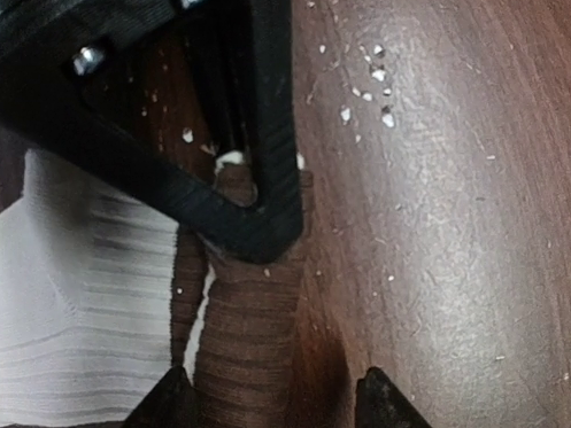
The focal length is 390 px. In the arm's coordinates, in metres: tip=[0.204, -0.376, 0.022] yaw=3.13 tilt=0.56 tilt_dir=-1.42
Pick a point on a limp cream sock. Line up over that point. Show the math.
Limp cream sock: at (35, 321)
Going straight down, the gripper lands at: (275, 384)
Error right in the image ≈ -0.083 m
Error up in the image ≈ 0.008 m
Image right, in the arm's axes = (cos(yaw), sin(yaw)) = (cos(3.13), sin(3.13)) = (-1.000, 0.012)
Image up, in the arm's axes = (-sin(yaw), cos(yaw)) = (-0.012, -1.000)
Move = error right * image right + error up * image up = -0.083 * (-1.000, 0.012) + 0.008 * (-0.012, -1.000) = (0.083, -0.009) m
New position = tip + move = (0.204, -0.376) + (0.083, -0.009) = (0.287, -0.385) m
Length of the move = sqrt(0.083^2 + (-0.009)^2) = 0.083 m
Already lined up (within 0.02 m)? 0.083 >= 0.02, so no
